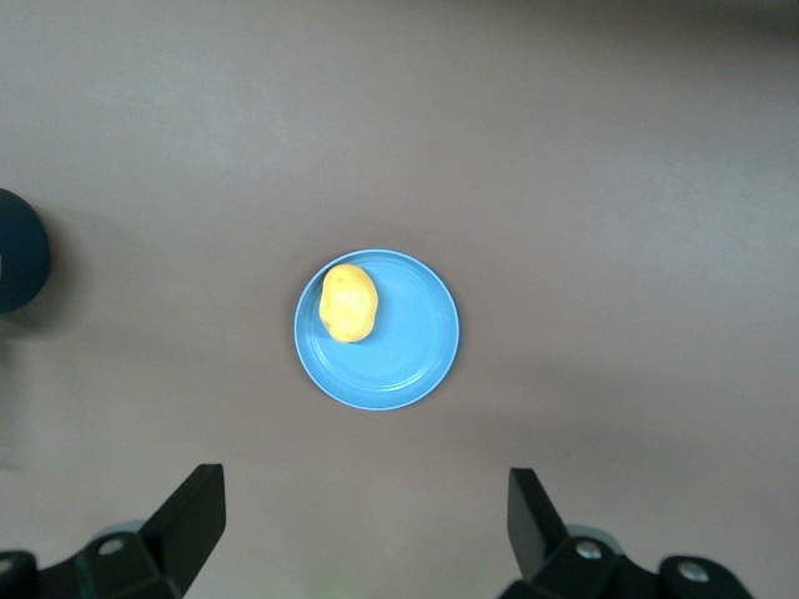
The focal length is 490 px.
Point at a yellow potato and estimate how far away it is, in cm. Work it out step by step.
Pixel: (347, 305)
Opposite edges: (342, 341), (355, 266)
Apparent size = √((355 - 342)² + (341 - 266)²) = 76 px
True size ≈ 8.9 cm
Depth = focal length × true size / apparent size = 490 × 8.9 / 76 = 57.4 cm
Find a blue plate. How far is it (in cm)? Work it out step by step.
Pixel: (387, 371)
Opposite edges: (295, 330), (458, 330)
Apparent size = 458 - 295 = 163 px
True size ≈ 20.0 cm
Depth = focal length × true size / apparent size = 490 × 20.0 / 163 = 60.1 cm
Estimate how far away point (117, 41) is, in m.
0.554
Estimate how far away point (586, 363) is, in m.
0.613
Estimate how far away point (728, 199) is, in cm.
57.7
